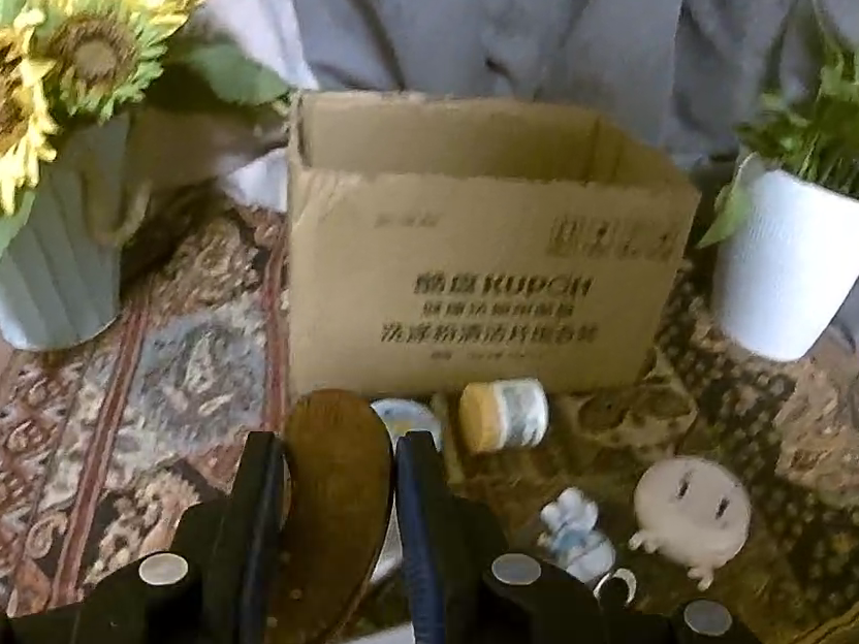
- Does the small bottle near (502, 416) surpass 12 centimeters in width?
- No.
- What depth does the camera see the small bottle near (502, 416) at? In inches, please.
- Looks like 13.1 inches.
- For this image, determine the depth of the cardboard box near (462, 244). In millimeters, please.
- Roughly 323 millimeters.
